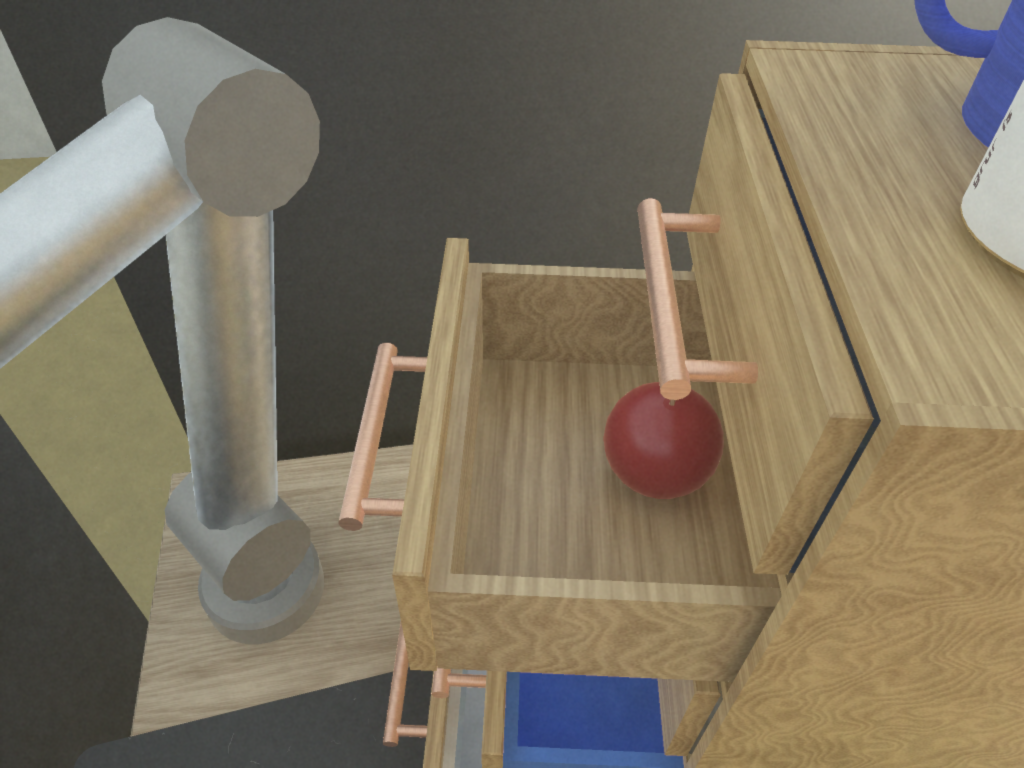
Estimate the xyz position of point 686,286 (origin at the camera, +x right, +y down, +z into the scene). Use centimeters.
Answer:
(9.8, -5.5, 43.2)

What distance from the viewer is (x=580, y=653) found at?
0.33 metres

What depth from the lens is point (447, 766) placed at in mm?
527

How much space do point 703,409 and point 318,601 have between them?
44.5cm

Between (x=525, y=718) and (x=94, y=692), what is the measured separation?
1.857ft

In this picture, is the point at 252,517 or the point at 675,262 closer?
the point at 252,517

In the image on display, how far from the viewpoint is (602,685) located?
538 mm

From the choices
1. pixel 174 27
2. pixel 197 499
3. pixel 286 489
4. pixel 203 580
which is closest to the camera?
pixel 174 27

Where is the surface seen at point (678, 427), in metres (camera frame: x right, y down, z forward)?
(0.081, 0.021, 0.374)

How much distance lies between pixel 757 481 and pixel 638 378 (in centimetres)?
20.3

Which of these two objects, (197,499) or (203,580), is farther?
(203,580)

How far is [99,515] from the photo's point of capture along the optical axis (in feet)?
5.28

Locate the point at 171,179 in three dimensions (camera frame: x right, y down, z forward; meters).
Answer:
(-0.173, -0.104, 0.390)

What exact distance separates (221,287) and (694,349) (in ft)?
0.94

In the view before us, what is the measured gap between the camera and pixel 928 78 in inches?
13.02

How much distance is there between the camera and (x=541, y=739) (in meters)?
0.51

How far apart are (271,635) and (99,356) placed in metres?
1.54

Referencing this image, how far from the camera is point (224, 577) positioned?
0.57 meters

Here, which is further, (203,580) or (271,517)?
(203,580)

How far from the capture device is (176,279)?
458 millimetres

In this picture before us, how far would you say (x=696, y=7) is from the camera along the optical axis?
63.0cm

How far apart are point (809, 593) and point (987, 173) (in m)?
0.15

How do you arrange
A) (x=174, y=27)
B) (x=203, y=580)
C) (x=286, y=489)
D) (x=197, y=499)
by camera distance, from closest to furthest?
(x=174, y=27), (x=197, y=499), (x=203, y=580), (x=286, y=489)
